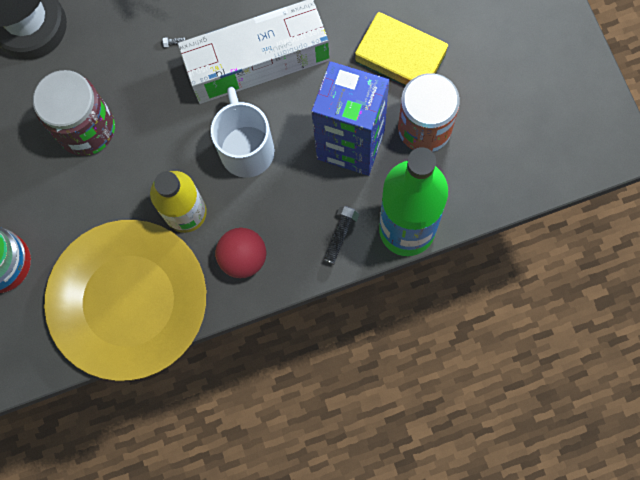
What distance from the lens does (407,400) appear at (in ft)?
6.57

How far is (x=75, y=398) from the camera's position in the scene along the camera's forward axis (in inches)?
79.79

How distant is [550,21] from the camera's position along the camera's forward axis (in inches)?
55.47

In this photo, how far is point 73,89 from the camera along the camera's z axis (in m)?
1.28

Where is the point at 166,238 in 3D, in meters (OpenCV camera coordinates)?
(-0.206, -0.002, 1.338)

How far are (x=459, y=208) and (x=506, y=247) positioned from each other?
0.74 m

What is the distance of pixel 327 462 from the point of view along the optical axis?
198.1cm

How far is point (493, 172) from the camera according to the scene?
4.467 ft

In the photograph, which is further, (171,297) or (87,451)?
(87,451)

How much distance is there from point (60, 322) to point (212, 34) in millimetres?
434

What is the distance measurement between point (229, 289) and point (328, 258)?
13.9 centimetres

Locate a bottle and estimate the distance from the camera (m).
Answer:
[412, 204], 1.133 m

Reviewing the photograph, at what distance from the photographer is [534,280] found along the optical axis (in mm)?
2049

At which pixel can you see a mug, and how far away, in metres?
[242, 138], 1.381 metres

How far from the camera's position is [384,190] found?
1164 millimetres

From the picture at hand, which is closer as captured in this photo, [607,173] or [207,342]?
[607,173]

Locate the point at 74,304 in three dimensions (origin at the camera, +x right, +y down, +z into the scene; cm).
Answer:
(-32.7, 8.6, 133.2)

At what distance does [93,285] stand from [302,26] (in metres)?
0.45

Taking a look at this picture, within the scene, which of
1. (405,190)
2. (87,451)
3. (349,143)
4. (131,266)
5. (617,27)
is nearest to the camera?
(405,190)
